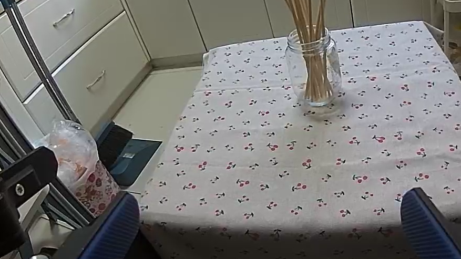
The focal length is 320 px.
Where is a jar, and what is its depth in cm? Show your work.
Pixel: (313, 64)
Edges: (288, 71), (339, 63)
Size in the image = √((339 − 288)² + (71 − 63)²) = 52 px
Real size ≈ 8.4 cm
Depth = focal length × real size ÷ size in the image = 320 × 8.4 ÷ 52 = 51.7 cm
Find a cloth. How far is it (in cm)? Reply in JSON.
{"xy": [260, 178], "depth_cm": 43.8}
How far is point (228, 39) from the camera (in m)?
1.561
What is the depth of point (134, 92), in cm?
163.0
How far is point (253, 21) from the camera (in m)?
1.468
